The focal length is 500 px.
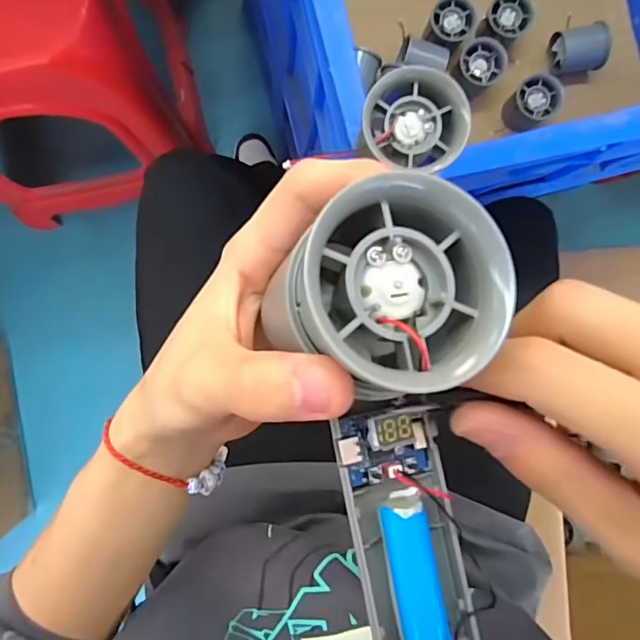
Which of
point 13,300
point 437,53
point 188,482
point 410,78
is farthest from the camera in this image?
point 13,300

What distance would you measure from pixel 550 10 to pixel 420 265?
2.326ft

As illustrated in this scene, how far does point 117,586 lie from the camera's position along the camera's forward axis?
0.863 feet

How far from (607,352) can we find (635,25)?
71.3 centimetres

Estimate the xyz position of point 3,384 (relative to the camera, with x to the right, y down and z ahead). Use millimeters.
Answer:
(-581, 118, 884)

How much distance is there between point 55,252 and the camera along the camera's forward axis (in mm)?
920

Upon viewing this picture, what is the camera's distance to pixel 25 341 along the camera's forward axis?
36.57 inches

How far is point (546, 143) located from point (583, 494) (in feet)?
0.82

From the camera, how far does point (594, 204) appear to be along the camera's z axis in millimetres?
985

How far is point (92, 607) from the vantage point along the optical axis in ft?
0.85

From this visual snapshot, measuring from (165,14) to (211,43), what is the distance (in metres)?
0.17

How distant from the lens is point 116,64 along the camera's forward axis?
0.55 meters

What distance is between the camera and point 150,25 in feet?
2.43

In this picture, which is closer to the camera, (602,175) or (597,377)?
(597,377)

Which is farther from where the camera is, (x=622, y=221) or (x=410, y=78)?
(x=622, y=221)

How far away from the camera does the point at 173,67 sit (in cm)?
77.8

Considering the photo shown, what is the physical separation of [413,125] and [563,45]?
19.04 inches

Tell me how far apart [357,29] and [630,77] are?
1.292 feet

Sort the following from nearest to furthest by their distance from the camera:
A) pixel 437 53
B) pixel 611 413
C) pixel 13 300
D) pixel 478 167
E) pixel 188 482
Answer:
pixel 611 413, pixel 188 482, pixel 478 167, pixel 437 53, pixel 13 300

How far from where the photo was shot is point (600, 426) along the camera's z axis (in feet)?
0.42

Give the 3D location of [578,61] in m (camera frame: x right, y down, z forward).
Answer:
(0.314, -0.318, 0.616)

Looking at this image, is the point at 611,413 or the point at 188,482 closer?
the point at 611,413

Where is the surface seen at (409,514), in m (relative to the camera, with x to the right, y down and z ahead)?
(0.027, 0.059, 0.157)
